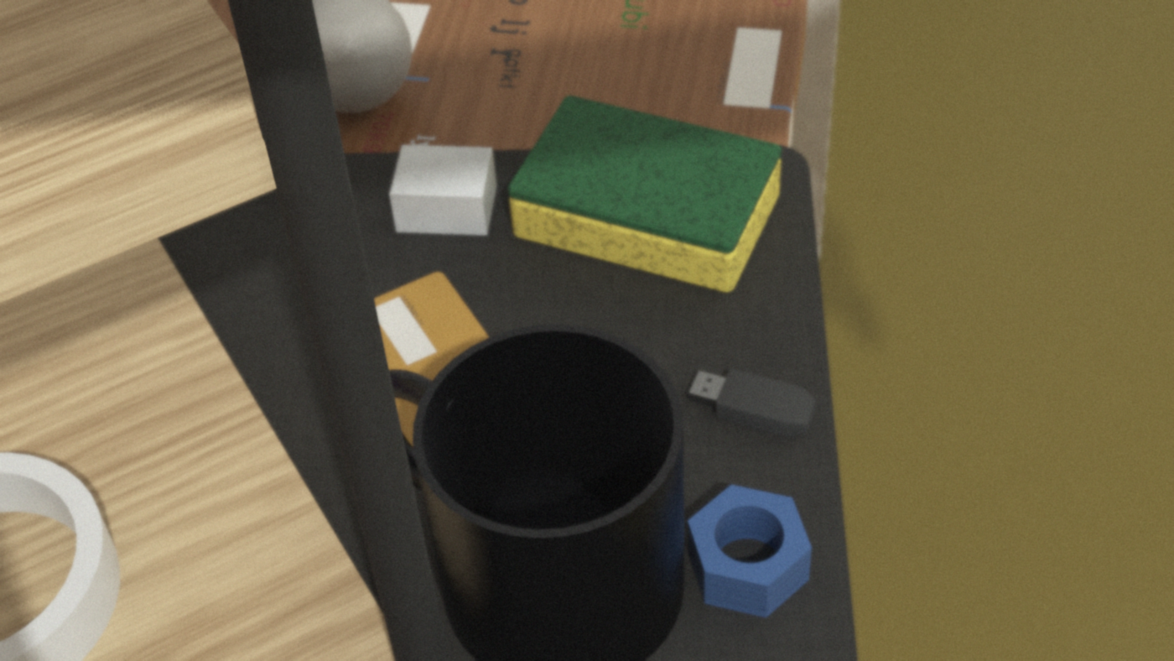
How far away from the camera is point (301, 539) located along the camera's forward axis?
61.2 centimetres

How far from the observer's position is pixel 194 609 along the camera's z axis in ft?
1.949

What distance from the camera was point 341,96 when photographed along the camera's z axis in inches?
29.85

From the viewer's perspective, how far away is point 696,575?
23.93 inches

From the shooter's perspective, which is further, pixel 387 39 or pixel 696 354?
pixel 387 39

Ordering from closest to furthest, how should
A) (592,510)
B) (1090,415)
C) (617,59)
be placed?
(592,510) < (617,59) < (1090,415)

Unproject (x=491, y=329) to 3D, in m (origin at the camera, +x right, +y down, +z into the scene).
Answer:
(-0.039, -0.001, 0.694)

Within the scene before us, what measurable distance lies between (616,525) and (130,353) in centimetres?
25.2

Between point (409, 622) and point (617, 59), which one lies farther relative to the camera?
point (617, 59)

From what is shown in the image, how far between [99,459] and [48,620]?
89 millimetres

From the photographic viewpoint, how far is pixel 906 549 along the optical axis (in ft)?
4.905

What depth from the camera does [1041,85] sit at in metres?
1.895

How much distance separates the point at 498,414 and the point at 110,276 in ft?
0.678

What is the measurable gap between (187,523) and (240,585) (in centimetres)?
3.6

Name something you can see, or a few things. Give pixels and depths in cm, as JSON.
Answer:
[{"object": "block", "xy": [444, 189], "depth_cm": 71.5}, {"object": "ball", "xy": [363, 51], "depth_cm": 74.8}]

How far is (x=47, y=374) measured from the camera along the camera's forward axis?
0.670 m

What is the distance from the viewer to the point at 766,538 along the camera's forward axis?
61.5 cm

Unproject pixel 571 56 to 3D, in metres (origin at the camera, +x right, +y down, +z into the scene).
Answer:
(-0.007, -0.130, 0.808)
